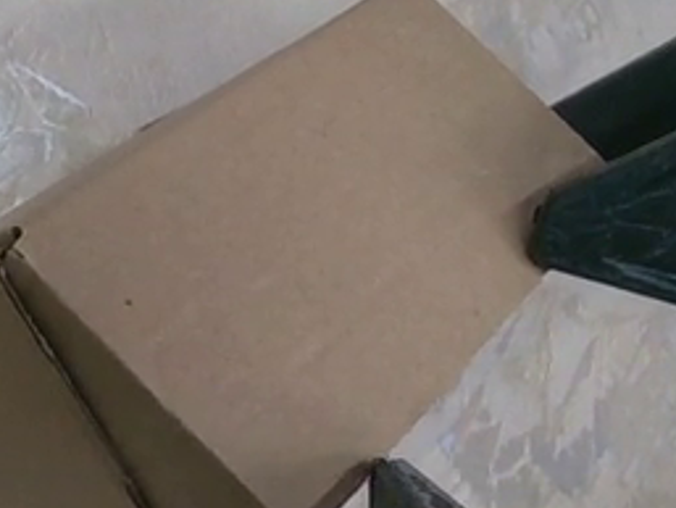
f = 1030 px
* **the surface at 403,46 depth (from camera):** 7.8 inches
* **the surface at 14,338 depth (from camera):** 5.8 inches
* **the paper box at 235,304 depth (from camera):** 5.9 inches
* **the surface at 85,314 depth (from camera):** 5.4 inches
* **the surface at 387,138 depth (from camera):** 7.2 inches
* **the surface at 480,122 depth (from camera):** 7.7 inches
